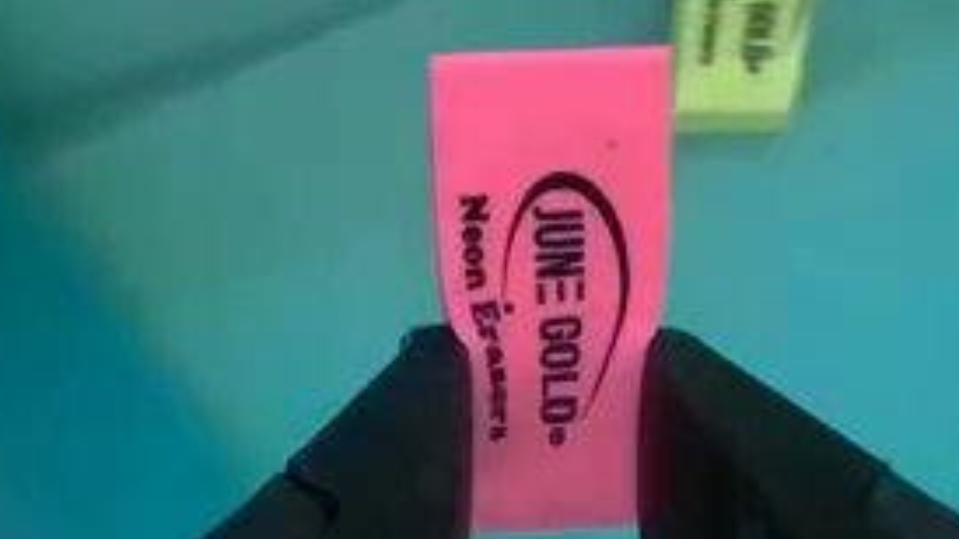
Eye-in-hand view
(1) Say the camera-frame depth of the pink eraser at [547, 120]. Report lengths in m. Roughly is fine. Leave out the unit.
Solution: 0.09
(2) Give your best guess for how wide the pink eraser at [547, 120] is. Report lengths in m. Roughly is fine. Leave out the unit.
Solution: 0.02
